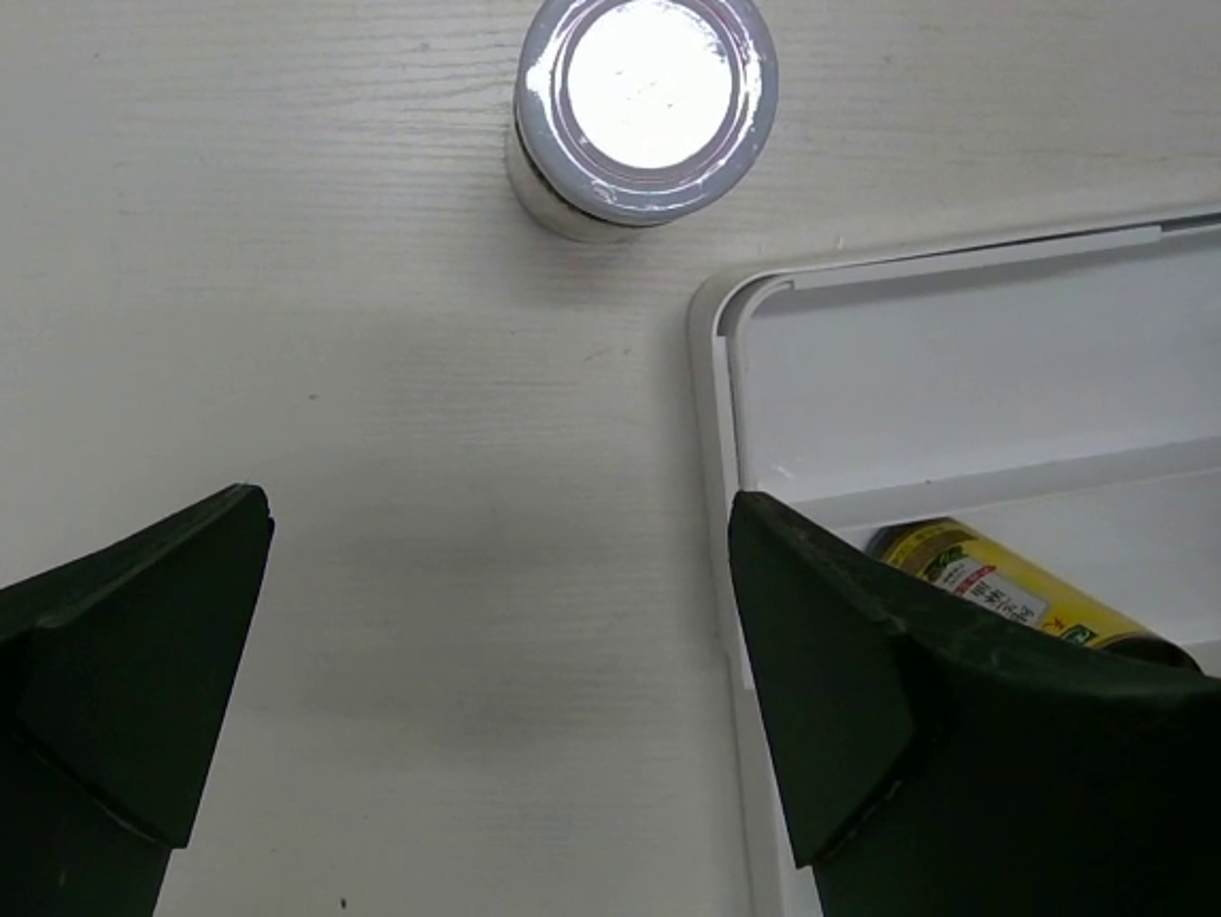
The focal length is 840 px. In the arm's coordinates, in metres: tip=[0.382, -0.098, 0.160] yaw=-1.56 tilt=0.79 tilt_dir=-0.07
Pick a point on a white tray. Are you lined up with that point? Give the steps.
White tray: pixel (1024, 386)
Where the gripper would land, going straight down: (480, 419)
Gap right in the picture: about 0.192 m
Gap up in the picture: about 0.012 m
Picture right, in the arm's axes = (cos(yaw), sin(yaw)) = (cos(-1.56), sin(-1.56)) = (0.011, -1.000)
Picture up, in the arm's axes = (-sin(yaw), cos(yaw)) = (1.000, 0.011)
Move = gap right * picture right + gap up * picture up = 0.192 * (0.011, -1.000) + 0.012 * (1.000, 0.011) = (0.014, -0.192) m
New position = tip + move = (0.382, -0.098) + (0.014, -0.192) = (0.396, -0.290) m
Length of the move = sqrt(0.014^2 + (-0.192)^2) = 0.193 m
Lined up (within 0.02 m)? 0.193 >= 0.02, so no
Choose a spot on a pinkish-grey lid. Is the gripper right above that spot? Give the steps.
Pinkish-grey lid: pixel (647, 75)
Where the gripper would land, going straight down: (480, 419)
Gap right in the picture: about 0.037 m
Gap up in the picture: about 0.090 m
Picture right, in the arm's axes = (cos(yaw), sin(yaw)) = (cos(-1.56), sin(-1.56)) = (0.011, -1.000)
Picture up, in the arm's axes = (-sin(yaw), cos(yaw)) = (1.000, 0.011)
Move = gap right * picture right + gap up * picture up = 0.037 * (0.011, -1.000) + 0.090 * (1.000, 0.011) = (0.090, -0.036) m
New position = tip + move = (0.382, -0.098) + (0.090, -0.036) = (0.472, -0.134) m
Length of the move = sqrt(0.090^2 + (-0.036)^2) = 0.097 m
Lined up (within 0.02 m)? 0.097 >= 0.02, so no
